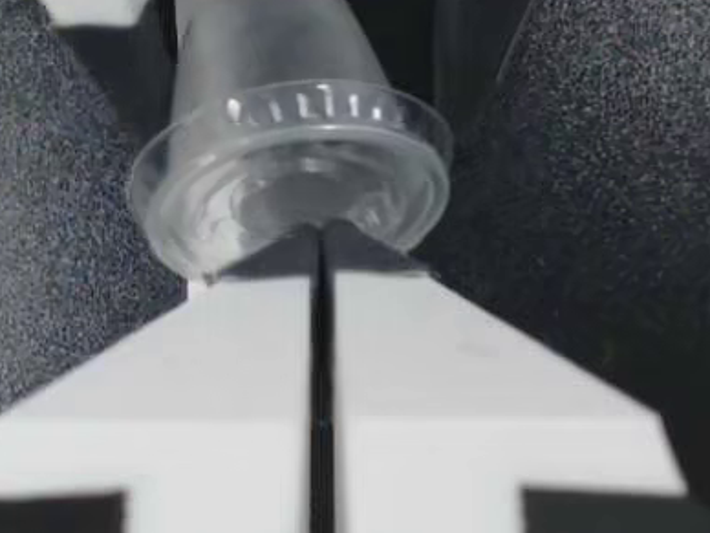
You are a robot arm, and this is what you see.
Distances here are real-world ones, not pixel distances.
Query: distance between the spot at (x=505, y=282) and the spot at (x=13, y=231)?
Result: 0.076 m
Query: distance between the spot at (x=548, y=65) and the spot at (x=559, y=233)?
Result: 0.027 m
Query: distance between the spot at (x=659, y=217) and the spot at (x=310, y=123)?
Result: 0.079 m
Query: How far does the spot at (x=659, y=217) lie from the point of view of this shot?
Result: 0.180 m
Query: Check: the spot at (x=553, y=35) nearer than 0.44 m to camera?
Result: yes
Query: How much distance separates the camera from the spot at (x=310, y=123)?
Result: 0.121 m
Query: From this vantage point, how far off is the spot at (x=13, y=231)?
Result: 0.179 m
